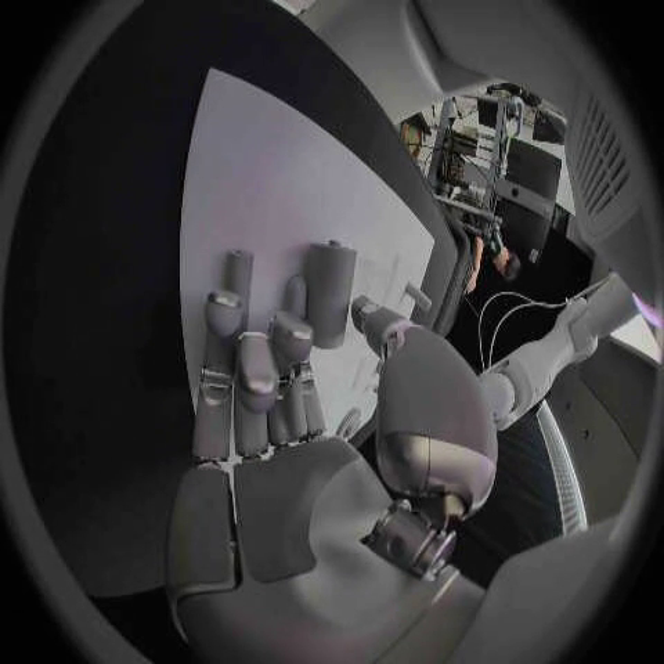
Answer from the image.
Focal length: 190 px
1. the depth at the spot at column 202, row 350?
Estimated at 0.100m.
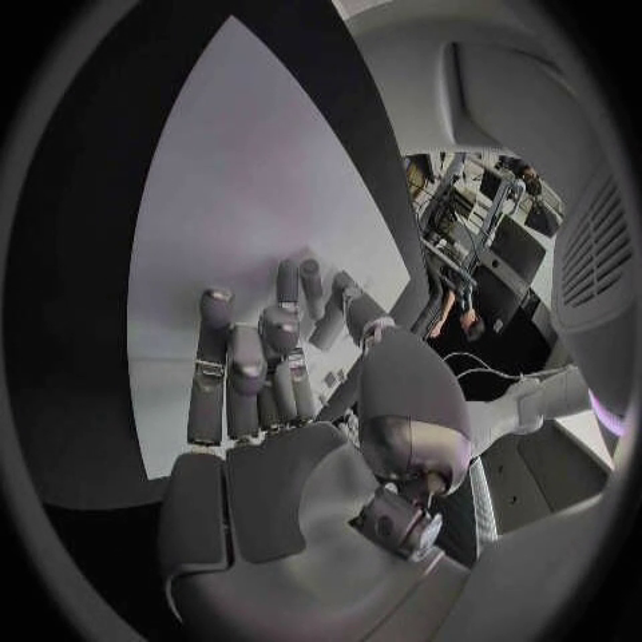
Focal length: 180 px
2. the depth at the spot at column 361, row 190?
Estimated at 0.136m.
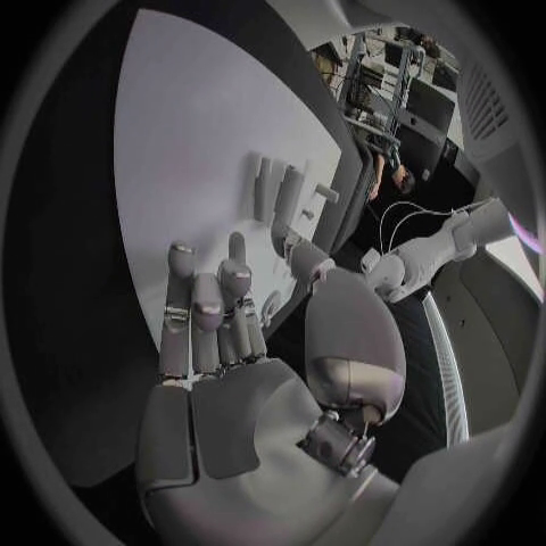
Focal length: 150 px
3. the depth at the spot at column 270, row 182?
Estimated at 0.154m.
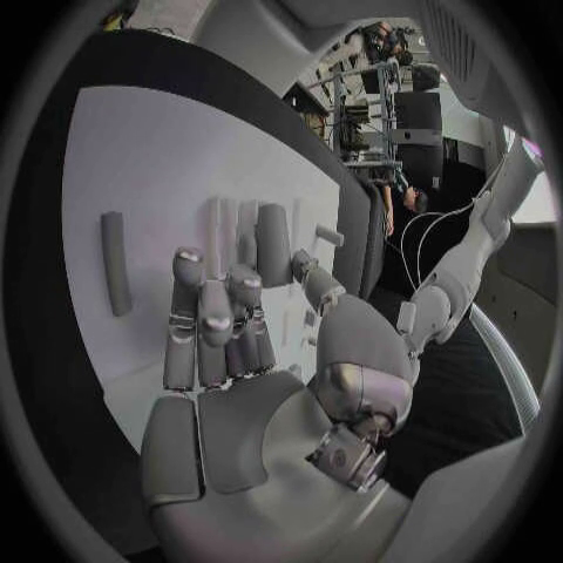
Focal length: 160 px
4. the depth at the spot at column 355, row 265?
Estimated at 0.524m.
